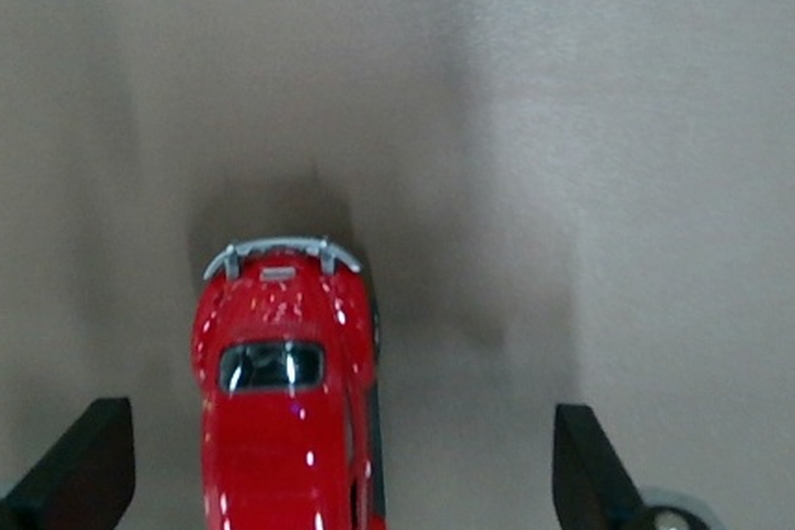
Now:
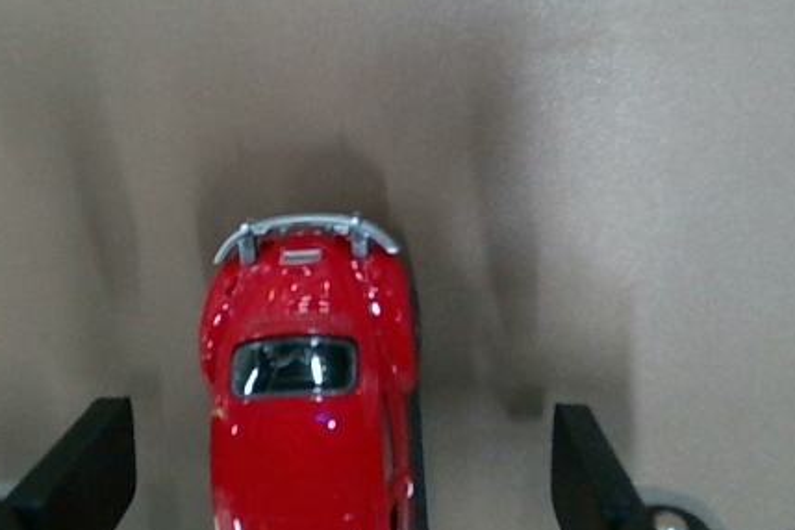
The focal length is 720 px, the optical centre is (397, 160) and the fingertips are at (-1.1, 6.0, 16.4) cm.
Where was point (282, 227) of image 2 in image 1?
[262, 247]
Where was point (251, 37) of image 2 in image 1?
[235, 75]
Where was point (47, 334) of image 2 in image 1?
[50, 334]
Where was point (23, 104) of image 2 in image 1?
[30, 122]
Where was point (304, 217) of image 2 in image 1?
[281, 240]
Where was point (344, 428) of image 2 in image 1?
[313, 417]
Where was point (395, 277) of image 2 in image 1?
[357, 290]
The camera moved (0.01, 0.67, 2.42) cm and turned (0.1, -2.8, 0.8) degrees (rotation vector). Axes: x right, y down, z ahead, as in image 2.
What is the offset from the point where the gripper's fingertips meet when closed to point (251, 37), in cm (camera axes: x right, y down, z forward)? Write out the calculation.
Match in image 1: (235, 75)
Lens distortion: small
Corrected for the turn = (235, 75) rotated by (-0.1, 2.8, -0.8) degrees = (270, 79)
Disparity in y = 79 − 37 = 42 px
Pixels from centre = 79 − 160 = -81 px
Depth = (focal length × move down − pixels from centre × move ahead) / disparity = (720 × 0.67 − (-81) × 2.42) / 42 = (482.4 − (-196.02)) / 42 = 678.42 / 42 = 16.2 cm
Right of the camera = (x − centre x) × depth / focal length = (251 − 397) × 16.2 / 720 = -3.3 cm
Down from the camera = (y − centre y) × depth / focal length = (37 − 160) × 16.2 / 720 = -2.8 cm
From the fingertips = (right, down, depth) − fingertips = (-3.3, -2.8, 16.2) − (-1.1, 6.0, 16.4) = (-2.2, -8.8, -0.2) cm
Between the fingers? no
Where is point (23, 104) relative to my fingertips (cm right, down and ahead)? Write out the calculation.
Match in image 1: (30, 122)
Lens distortion: small
Corrected for the turn = (30, 122) rotated by (-0.1, 2.8, -0.8) degrees = (73, 129)
Disparity in x = 73 − 23 = 50 px
Pixels from centre = 73 − 397 = -324 px
Depth = (focal length × move right − pixels from centre × move ahead) / disparity = (720 × 0.01 − (-324) × 2.42) / 50 = (7.2 − (-784.08)) / 50 = 791.28 / 50 = 15.8 cm
Right of the camera = (x − centre x) × depth / focal length = (23 − 397) × 15.8 / 720 = -8.2 cm
Down from the camera = (y − centre y) × depth / focal length = (104 − 160) × 15.8 / 720 = -1.2 cm
From the fingertips = (right, down, depth) − fingertips = (-8.2, -1.2, 15.8) − (-1.1, 6.0, 16.4) = (-7.1, -7.2, -0.6) cm
Between the fingers? no
